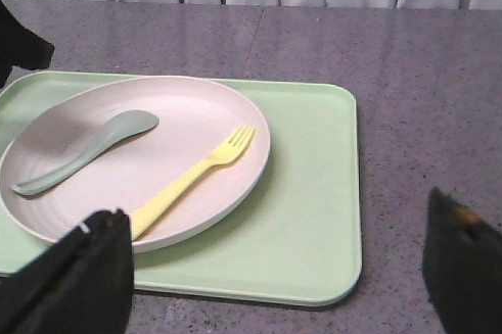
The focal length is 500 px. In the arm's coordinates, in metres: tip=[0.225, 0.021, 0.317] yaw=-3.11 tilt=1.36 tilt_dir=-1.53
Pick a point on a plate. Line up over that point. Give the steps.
Plate: pixel (198, 111)
Going straight down, the gripper lands: below the picture
Error right in the picture ≈ -0.081 m
Error up in the picture ≈ 0.340 m
Picture right, in the arm's axes = (cos(yaw), sin(yaw)) = (cos(-3.11), sin(-3.11)) = (-1.000, -0.032)
Picture up, in the arm's axes = (-sin(yaw), cos(yaw)) = (0.032, -1.000)
Move = error right · picture right + error up · picture up = -0.081 · (-1.000, -0.032) + 0.340 · (0.032, -1.000) = (0.092, -0.337) m
New position = tip + move = (0.225, 0.021) + (0.092, -0.337) = (0.317, -0.316) m
Distance to move = √(0.092² + (-0.337)²) = 0.349 m
Lined up before moving (within 0.02 m)? 0.349 ≥ 0.02, so no
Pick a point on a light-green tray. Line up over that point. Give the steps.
Light-green tray: pixel (286, 248)
Going straight down, the gripper lands: below the picture
Error right in the picture ≈ -0.001 m
Error up in the picture ≈ 0.172 m
Picture right, in the arm's axes = (cos(yaw), sin(yaw)) = (cos(-3.11), sin(-3.11)) = (-1.000, -0.032)
Picture up, in the arm's axes = (-sin(yaw), cos(yaw)) = (0.032, -1.000)
Move = error right · picture right + error up · picture up = -0.001 · (-1.000, -0.032) + 0.172 · (0.032, -1.000) = (0.007, -0.172) m
New position = tip + move = (0.225, 0.021) + (0.007, -0.172) = (0.232, -0.151) m
Distance to move = √(0.007² + (-0.172)²) = 0.172 m
Lined up before moving (within 0.02 m)? 0.172 ≥ 0.02, so no
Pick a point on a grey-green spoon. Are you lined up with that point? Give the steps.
Grey-green spoon: pixel (132, 122)
Going straight down, the gripper lands: below the picture
Error right in the picture ≈ -0.139 m
Error up in the picture ≈ 0.310 m
Picture right, in the arm's axes = (cos(yaw), sin(yaw)) = (cos(-3.11), sin(-3.11)) = (-1.000, -0.032)
Picture up, in the arm's axes = (-sin(yaw), cos(yaw)) = (0.032, -1.000)
Move = error right · picture right + error up · picture up = -0.139 · (-1.000, -0.032) + 0.310 · (0.032, -1.000) = (0.149, -0.306) m
New position = tip + move = (0.225, 0.021) + (0.149, -0.306) = (0.374, -0.285) m
Distance to move = √(0.149² + (-0.306)²) = 0.340 m
Lined up (within 0.02 m)? 0.340 ≥ 0.02, so no
